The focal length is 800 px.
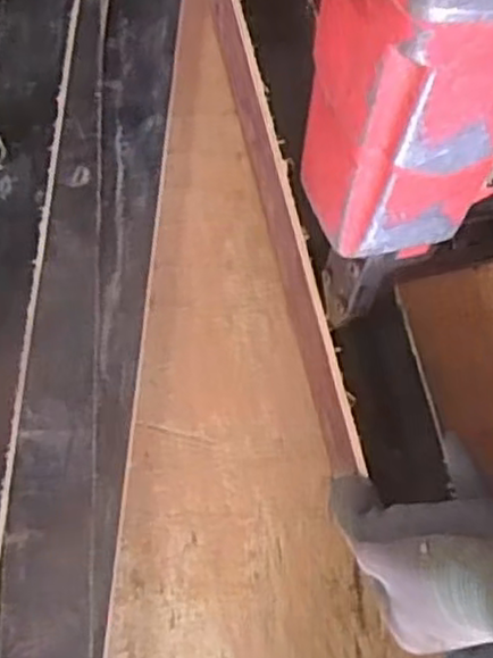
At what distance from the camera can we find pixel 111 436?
1.530 feet

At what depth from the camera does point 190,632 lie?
45.7 centimetres

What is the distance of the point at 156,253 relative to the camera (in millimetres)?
510

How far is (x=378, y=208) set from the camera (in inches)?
11.93

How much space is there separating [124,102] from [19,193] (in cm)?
8.7

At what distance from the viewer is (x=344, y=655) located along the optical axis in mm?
455

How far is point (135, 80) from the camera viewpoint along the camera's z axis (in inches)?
19.65

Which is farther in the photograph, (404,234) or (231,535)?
(231,535)

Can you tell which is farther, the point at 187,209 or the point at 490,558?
the point at 187,209

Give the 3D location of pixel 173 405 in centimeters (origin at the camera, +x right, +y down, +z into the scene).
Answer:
(-4.4, 4.6, 48.3)

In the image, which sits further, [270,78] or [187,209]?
[187,209]

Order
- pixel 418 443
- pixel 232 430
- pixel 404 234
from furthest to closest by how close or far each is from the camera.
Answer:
pixel 232 430
pixel 418 443
pixel 404 234

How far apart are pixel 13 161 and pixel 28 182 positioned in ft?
0.05

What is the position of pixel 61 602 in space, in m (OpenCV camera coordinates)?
(-0.099, 0.147, 0.433)

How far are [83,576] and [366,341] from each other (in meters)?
0.20

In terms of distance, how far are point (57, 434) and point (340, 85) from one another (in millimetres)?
266

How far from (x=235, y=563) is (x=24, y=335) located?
0.18 m

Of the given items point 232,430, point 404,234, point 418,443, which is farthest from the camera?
point 232,430

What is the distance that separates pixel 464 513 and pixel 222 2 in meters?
0.35

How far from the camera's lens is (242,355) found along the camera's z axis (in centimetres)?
49.4

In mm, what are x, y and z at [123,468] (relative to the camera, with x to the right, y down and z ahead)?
(-71, 81, 469)

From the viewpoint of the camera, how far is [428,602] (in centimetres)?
35.1

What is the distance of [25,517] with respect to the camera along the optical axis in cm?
43.6
